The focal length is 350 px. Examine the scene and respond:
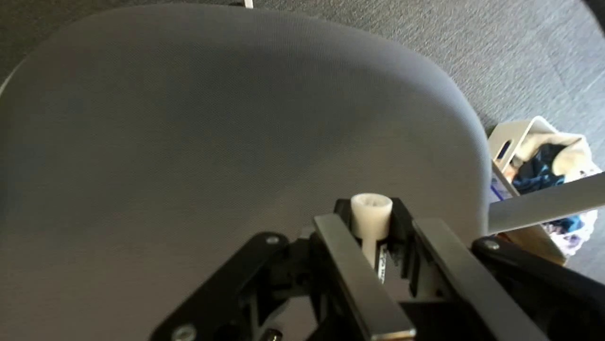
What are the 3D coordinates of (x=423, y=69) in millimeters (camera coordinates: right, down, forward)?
(122, -105, 354)

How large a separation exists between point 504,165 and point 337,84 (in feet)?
3.351

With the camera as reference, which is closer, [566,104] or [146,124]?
[146,124]

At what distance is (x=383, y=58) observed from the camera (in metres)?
0.339

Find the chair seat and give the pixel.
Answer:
(212,141)

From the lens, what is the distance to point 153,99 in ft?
0.942

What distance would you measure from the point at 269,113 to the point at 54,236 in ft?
0.653

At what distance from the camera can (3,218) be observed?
0.267m

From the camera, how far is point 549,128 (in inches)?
46.41

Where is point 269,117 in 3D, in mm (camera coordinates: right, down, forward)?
(-31, -49, 311)

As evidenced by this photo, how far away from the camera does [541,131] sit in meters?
1.191

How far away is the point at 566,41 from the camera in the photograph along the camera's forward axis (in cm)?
133.3

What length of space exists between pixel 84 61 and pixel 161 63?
5.8 centimetres

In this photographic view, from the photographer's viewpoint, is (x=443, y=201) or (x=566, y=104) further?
(x=566, y=104)

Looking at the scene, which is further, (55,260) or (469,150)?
(469,150)

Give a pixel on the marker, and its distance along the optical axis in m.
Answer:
(371, 222), 0.142 m

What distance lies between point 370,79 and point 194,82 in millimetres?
163

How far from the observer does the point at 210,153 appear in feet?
0.984

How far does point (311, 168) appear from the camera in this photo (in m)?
0.324
